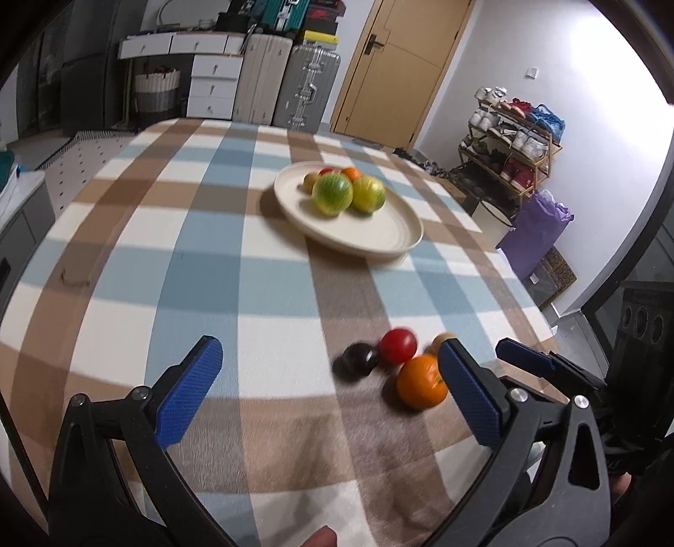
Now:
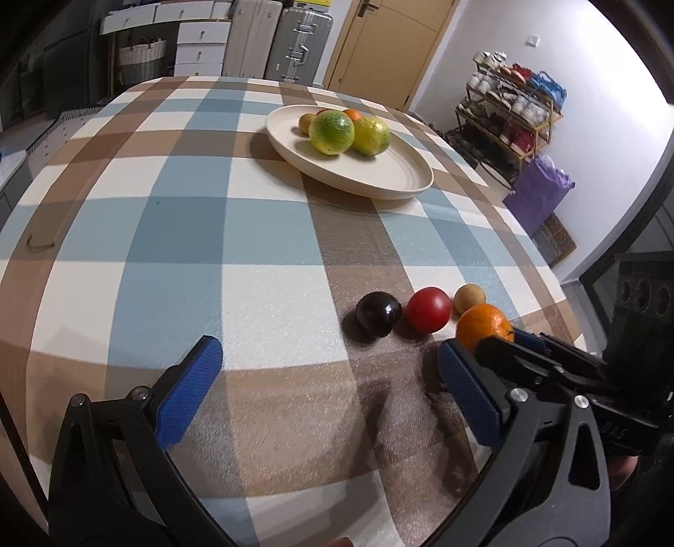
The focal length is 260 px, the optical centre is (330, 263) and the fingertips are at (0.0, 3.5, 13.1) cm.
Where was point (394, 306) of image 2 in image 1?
[374, 353]
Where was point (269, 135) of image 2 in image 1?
[276, 197]
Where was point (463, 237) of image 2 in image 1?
[448, 287]
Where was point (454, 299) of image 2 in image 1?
[431, 346]
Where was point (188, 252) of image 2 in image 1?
[209, 304]
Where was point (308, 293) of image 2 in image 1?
[305, 340]
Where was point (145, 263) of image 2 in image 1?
[172, 310]
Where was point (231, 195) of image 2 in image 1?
[244, 254]
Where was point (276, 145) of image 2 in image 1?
[282, 207]
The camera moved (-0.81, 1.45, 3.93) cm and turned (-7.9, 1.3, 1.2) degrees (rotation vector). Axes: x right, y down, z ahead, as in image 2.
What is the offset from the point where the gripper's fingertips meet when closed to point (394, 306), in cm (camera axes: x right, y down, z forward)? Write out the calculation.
In image 1: (374, 353)
Lens distortion: small
Corrected for the turn = (374, 353) rotated by (7.9, -1.3, -1.2) degrees = (368, 313)
Parallax in x = 368 - 394 = -26 px
Pixels from centre = 368 - 330 = 38 px
Depth = (focal length * move right - pixels from centre * move ahead) / parallax = (260 * (-0.81) - 38 * 3.93) / (-26) = (-210.6 - 149.34) / (-26) = -359.94 / (-26) = 13.8 cm
Right of the camera ≈ 3.5 cm
Down from the camera ≈ 2.4 cm
Offset = (right, down, depth) - fingertips = (3.5, 2.4, 13.8) - (0.0, 3.5, 13.1) = (3.5, -1.1, 0.7) cm
If I closed now, would that point be between the fingertips? maybe
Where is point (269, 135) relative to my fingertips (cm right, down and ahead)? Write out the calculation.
In image 1: (276, 197)
Lens distortion: too large to triangulate
Depth by eye ≈ 21.3 cm
Right of the camera ≈ -5.5 cm
Down from the camera ≈ -11.7 cm
Offset = (right, down, depth) - fingertips = (-5.5, -11.7, 21.3) - (0.0, 3.5, 13.1) = (-5.5, -15.2, 8.2) cm
If I closed now, would that point be between the fingertips? no
